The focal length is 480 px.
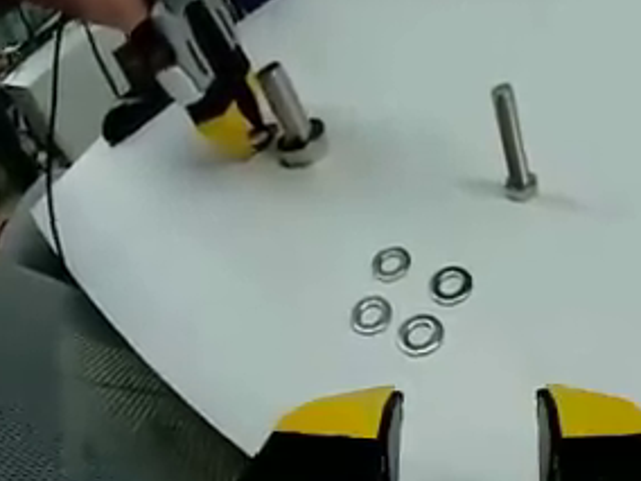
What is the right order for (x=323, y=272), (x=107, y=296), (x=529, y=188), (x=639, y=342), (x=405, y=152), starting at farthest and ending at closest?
(x=107, y=296)
(x=405, y=152)
(x=323, y=272)
(x=529, y=188)
(x=639, y=342)

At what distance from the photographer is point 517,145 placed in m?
0.20

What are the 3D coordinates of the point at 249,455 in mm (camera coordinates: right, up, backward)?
(-35, -92, -192)

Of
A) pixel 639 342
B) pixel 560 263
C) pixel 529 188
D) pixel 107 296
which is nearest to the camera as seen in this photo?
pixel 639 342

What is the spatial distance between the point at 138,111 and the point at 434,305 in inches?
18.29

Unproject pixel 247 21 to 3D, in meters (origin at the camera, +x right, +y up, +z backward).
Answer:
(-0.126, 0.323, -0.670)

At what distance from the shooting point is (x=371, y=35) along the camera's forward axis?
0.44m

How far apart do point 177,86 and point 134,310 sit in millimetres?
145

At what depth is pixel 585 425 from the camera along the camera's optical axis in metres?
0.08

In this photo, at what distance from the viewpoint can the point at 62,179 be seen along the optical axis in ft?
1.82

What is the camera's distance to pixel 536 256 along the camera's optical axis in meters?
0.19

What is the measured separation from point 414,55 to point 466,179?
175 millimetres

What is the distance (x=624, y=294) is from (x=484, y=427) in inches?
3.04

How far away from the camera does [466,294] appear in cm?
19.8

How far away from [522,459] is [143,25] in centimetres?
30.4

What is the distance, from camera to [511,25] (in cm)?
34.4

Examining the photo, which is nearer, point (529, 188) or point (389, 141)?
point (529, 188)

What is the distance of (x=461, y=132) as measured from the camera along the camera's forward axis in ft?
0.90

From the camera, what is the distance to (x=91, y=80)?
6.530ft

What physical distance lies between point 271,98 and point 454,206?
0.450 ft

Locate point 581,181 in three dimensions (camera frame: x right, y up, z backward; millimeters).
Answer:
(127, 28, -208)

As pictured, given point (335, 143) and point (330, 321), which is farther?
point (335, 143)

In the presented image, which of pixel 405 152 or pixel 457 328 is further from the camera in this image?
pixel 405 152
